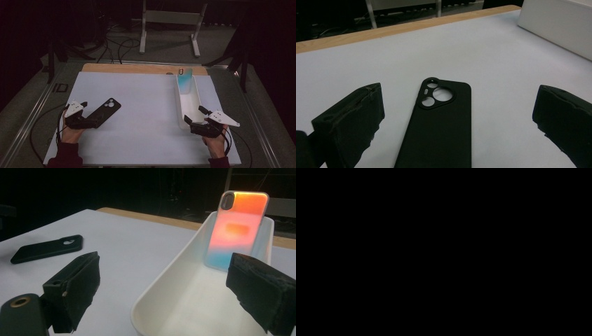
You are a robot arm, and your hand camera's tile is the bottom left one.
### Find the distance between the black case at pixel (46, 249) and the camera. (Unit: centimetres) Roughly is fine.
Maybe 39 centimetres.

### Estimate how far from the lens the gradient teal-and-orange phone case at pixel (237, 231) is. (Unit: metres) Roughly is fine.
The depth is 0.28 metres.

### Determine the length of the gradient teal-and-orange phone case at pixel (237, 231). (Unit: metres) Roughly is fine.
Probably 0.14 metres.

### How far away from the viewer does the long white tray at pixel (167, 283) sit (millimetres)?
Roughly 180 millimetres.

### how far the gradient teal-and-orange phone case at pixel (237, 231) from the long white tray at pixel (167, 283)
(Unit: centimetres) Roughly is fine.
That's roughly 18 centimetres.

